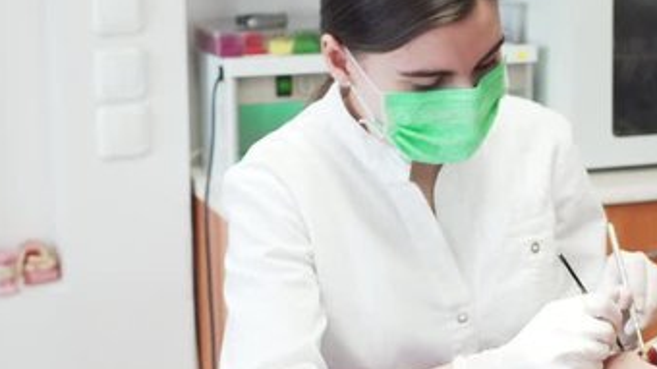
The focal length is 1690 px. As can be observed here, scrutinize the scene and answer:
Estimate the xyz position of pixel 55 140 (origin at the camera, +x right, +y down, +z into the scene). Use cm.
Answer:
(-49, -8, 308)

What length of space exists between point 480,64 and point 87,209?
50.4 inches

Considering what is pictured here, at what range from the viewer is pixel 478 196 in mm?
2090

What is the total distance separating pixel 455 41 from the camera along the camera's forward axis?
191 cm

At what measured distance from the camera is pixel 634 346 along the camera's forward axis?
1995 mm

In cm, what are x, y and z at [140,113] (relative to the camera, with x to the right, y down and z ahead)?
(-34, -13, 305)

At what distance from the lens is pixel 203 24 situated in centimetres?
327

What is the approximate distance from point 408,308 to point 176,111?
1145 millimetres

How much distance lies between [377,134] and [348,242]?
13 cm

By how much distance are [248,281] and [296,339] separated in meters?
0.10

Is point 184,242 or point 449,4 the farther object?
point 184,242

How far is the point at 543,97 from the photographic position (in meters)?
3.19

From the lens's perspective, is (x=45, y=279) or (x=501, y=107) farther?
(x=45, y=279)

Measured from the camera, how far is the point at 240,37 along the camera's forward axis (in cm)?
305

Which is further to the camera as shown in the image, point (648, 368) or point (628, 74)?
point (628, 74)

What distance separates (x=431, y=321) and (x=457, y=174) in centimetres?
19

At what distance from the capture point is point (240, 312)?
1.93 meters

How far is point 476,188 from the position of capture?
6.87 feet

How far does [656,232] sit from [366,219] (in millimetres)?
1136

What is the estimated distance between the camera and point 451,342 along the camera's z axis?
2.05 metres

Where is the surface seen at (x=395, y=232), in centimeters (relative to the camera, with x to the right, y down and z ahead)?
(8, 6, 204)
